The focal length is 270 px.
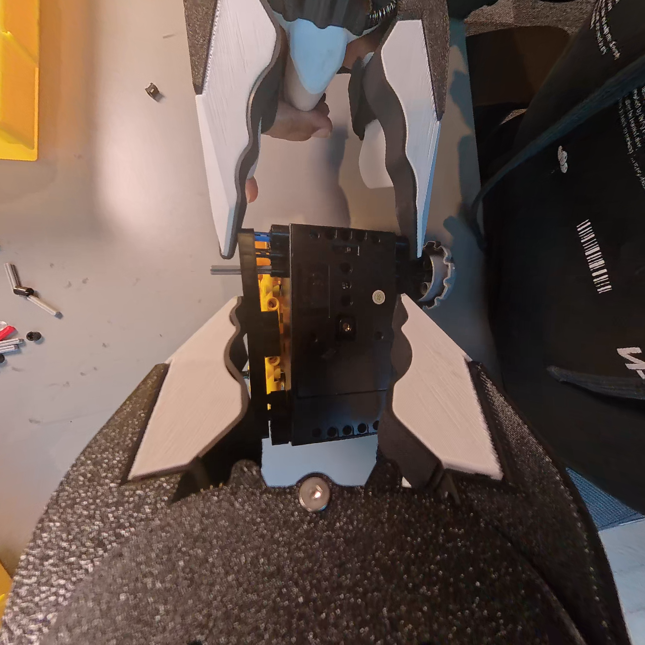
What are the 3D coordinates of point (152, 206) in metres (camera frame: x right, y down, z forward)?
(-0.143, -0.098, 0.228)

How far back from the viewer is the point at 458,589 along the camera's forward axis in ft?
0.135

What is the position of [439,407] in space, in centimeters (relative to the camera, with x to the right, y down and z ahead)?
(3.2, 2.3, 7.5)

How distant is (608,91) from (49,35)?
0.401 meters

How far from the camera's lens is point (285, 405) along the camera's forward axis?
133 millimetres

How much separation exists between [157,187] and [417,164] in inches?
8.43

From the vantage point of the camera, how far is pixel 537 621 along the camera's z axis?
0.126 feet

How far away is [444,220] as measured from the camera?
0.855 feet

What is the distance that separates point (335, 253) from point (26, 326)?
0.255m

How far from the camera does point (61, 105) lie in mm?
221

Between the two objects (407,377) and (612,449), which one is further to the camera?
(612,449)

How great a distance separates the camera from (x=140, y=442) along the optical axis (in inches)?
2.55

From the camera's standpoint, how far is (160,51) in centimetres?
23.2

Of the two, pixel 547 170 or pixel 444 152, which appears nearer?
pixel 547 170

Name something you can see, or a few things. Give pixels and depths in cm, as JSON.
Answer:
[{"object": "thin grey axle", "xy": [223, 268], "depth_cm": 18.2}, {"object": "grey toothed wheel", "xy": [434, 274], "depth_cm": 14.5}, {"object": "black-and-yellow building-block model", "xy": [324, 335], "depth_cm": 13.1}, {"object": "grey desk", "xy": [104, 216], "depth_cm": 22.3}]

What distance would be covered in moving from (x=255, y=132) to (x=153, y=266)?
15.8cm

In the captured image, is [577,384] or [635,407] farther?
[577,384]

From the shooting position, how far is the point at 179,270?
0.229 metres
